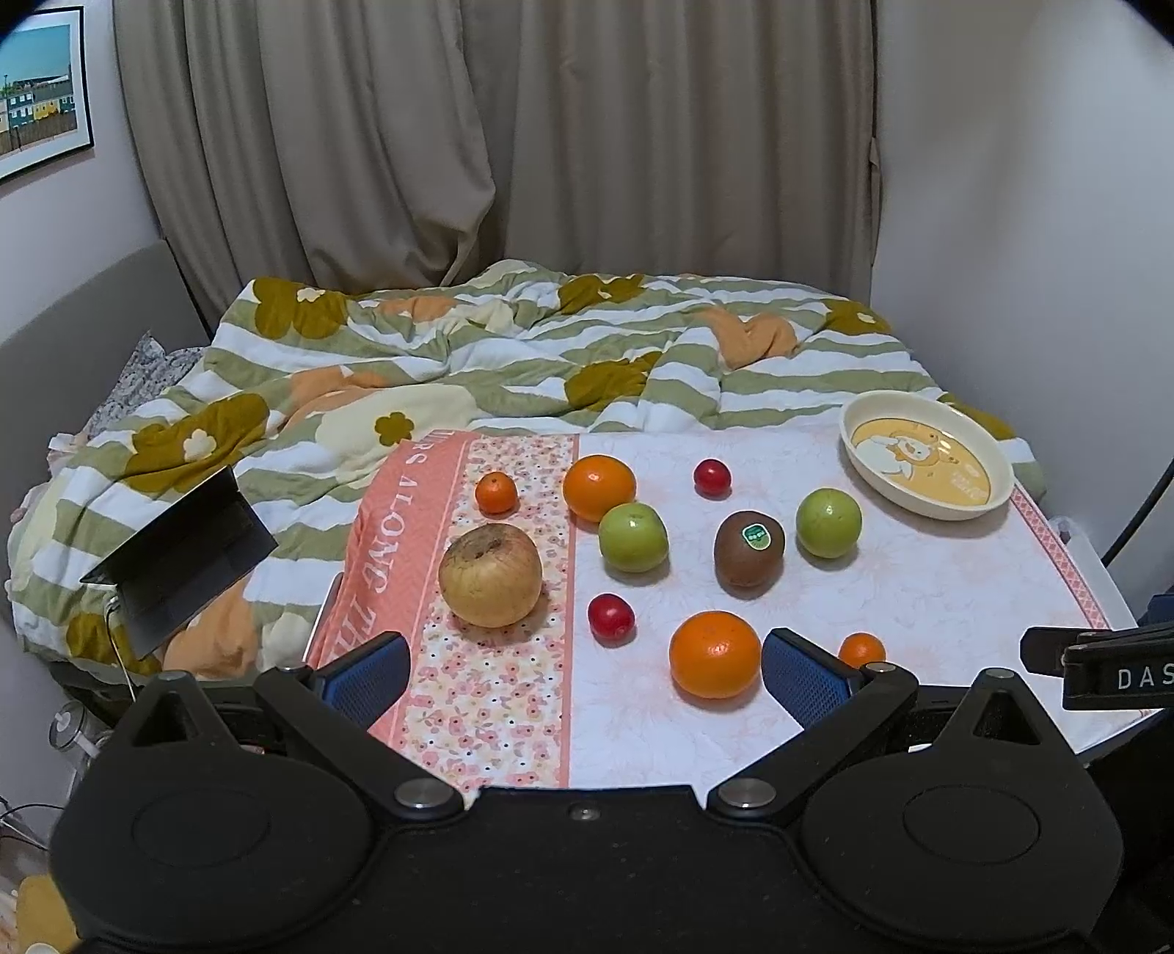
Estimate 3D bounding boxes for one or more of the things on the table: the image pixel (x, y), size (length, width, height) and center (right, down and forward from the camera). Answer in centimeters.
- orange fruit: [714, 654], [5.4, 4.6, 4.1], [7.9, 11.6, 32.2] cm
- red cherry tomato: [610, 619], [3.0, 2.8, 2.2], [1.6, 9.8, 36.2] cm
- brown kiwi: [749, 546], [5.0, 4.8, 4.0], [11.9, 5.6, 39.2] cm
- green fruit: [828, 521], [4.8, 4.0, 4.7], [18.8, 4.1, 40.0] cm
- green fruit: [632, 538], [5.0, 3.5, 4.6], [3.4, 5.1, 40.0] cm

